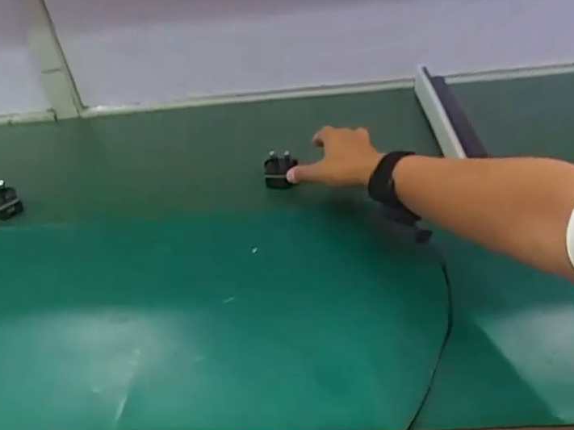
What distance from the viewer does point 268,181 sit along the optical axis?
2.518 feet

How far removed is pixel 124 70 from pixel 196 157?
344 millimetres

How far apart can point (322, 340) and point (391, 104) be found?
0.577 meters

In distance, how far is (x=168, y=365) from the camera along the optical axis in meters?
0.548

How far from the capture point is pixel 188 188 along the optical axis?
1.130m

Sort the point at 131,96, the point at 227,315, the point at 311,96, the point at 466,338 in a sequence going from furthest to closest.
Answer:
1. the point at 131,96
2. the point at 311,96
3. the point at 227,315
4. the point at 466,338

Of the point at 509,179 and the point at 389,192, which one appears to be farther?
the point at 389,192

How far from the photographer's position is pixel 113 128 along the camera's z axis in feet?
3.454

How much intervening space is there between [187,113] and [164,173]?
0.139m

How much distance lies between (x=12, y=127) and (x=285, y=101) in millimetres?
545

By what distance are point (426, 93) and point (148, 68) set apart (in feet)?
2.103

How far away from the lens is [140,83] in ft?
4.392

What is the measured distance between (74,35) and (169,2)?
14.79 inches

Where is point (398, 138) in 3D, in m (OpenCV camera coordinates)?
(0.216, -0.148, 1.070)

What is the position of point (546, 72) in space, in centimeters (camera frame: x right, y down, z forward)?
(44.0, -24.2, 94.4)

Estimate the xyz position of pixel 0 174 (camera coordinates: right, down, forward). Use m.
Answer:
(-0.575, -0.080, 1.100)

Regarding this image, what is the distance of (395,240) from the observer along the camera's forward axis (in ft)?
2.001

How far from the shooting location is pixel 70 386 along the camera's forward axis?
0.539 m

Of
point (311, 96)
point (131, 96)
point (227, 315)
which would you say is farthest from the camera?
point (131, 96)

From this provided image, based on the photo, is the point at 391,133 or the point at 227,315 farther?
the point at 391,133

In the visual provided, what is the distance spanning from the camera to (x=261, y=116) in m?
1.033

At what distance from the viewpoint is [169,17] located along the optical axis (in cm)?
97.4

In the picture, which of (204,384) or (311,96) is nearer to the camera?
(204,384)
